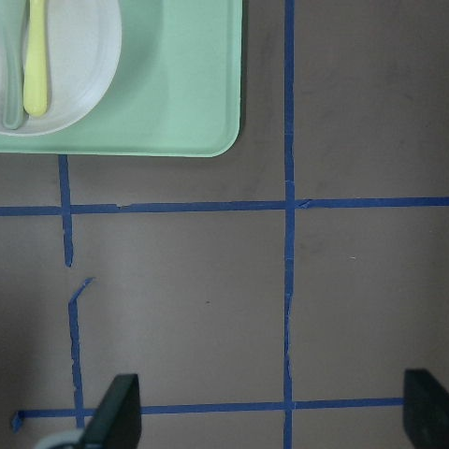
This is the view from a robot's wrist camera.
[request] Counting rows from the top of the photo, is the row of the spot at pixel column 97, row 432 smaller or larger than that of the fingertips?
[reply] larger
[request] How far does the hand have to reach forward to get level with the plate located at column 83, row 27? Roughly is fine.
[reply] 31 cm
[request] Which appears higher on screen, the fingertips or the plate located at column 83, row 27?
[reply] the plate located at column 83, row 27
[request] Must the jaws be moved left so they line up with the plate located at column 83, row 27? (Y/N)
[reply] Y
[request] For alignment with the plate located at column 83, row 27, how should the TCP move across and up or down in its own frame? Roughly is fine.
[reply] 17 cm to the left; 23 cm up
